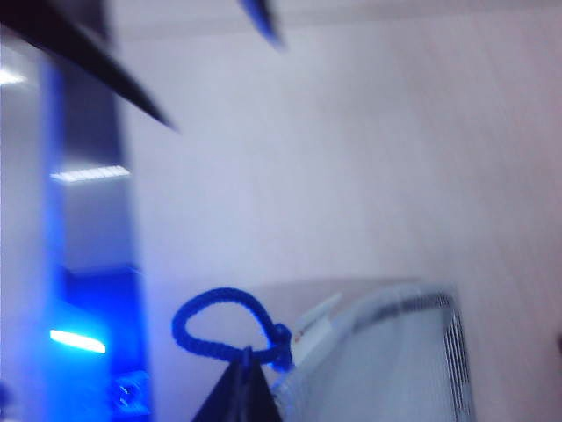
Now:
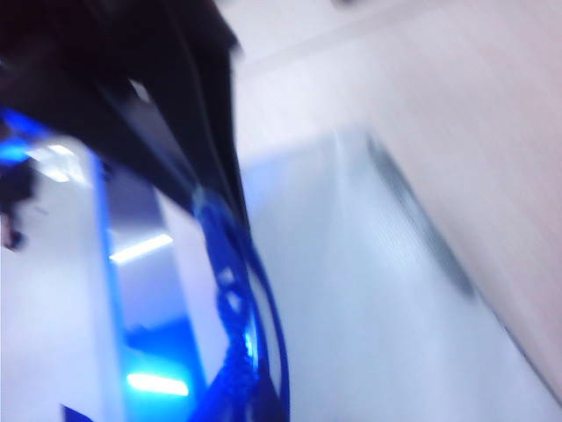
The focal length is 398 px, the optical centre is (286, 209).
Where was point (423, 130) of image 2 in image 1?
[438, 154]
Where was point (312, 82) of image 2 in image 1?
[334, 65]
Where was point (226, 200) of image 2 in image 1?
moved
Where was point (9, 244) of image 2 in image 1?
out of view
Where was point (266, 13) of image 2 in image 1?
out of view
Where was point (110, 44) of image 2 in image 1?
moved
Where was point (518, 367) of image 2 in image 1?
out of view
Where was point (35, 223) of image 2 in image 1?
out of view
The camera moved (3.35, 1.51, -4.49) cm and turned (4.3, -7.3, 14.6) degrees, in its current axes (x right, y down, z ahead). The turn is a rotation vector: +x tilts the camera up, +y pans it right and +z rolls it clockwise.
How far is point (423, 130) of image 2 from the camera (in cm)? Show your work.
Match in image 1: (438, 154)
Lens distortion: small
Corrected for the turn = (438, 154) rotated by (-4.3, 7.3, -14.6) degrees = (480, 137)
Shift in x = 480 - 423 = 57 px
Pixels from centre = 480 - 286 = 194 px
Depth = (focal length × move right - pixels from centre × move ahead) / shift = (398 × 3.35 - 194 × (-4.49)) / 57 = (1333.3 - (-871.06)) / 57 = 2204.36 / 57 = 38.7 cm
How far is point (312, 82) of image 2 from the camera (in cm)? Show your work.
Match in image 1: (334, 65)
Lens distortion: small
Corrected for the turn = (334, 65) rotated by (-4.3, 7.3, -14.6) degrees = (350, 82)
Shift in x = 350 - 312 = 38 px
Pixels from centre = 350 - 286 = 64 px
Depth = (focal length × move right - pixels from centre × move ahead) / shift = (398 × 3.35 - 64 × (-4.49)) / 38 = (1333.3 - (-287.36)) / 38 = 1620.66 / 38 = 42.6 cm
